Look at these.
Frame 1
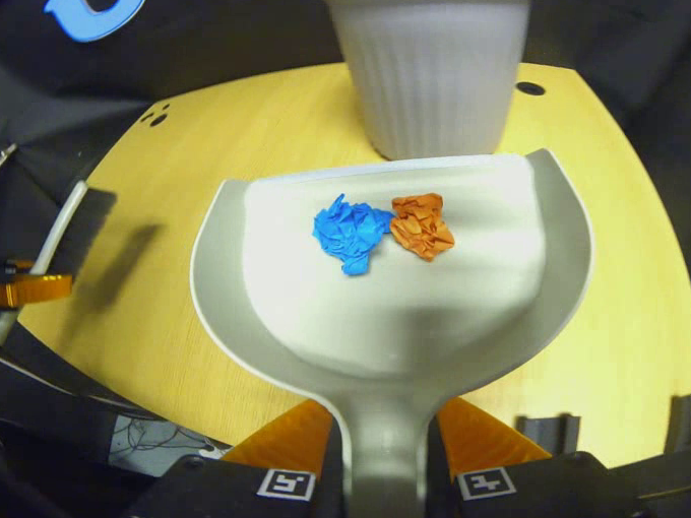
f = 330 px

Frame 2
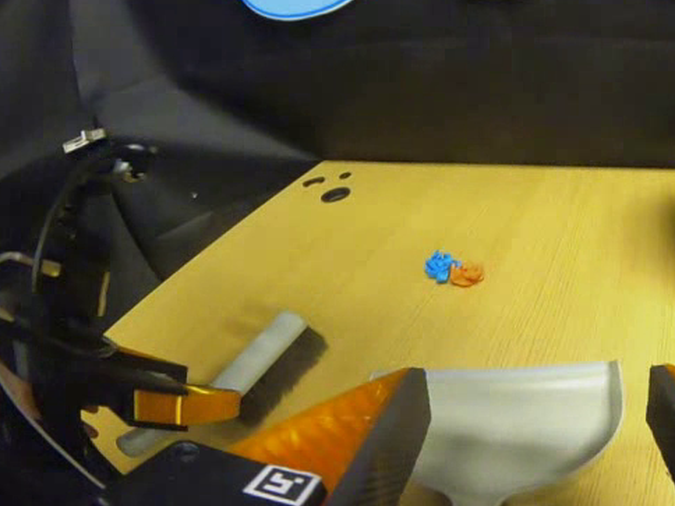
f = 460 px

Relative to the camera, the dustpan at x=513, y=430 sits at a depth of 0.29 metres.
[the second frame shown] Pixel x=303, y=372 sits 0.43 metres from the camera.
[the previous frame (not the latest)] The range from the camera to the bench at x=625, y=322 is 0.18 metres.
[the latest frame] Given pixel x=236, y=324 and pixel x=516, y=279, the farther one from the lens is pixel x=236, y=324.
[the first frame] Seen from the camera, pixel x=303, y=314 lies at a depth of 0.17 metres.
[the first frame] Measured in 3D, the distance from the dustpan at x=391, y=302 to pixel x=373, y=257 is 0.03 metres.
